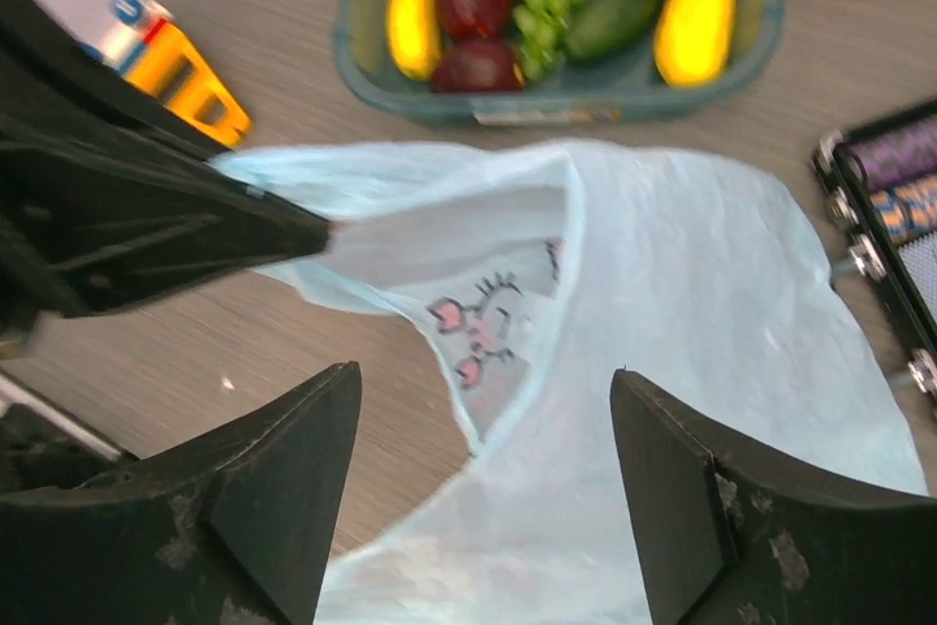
The span of the dark apple located at (478, 68) from edge to edge is 4.4 centimeters.
The yellow fruit located at (420, 26) is at a depth of 51.7 centimeters.
The distance from the camera to the dark apple located at (478, 68) comes out to 47.2 centimeters.
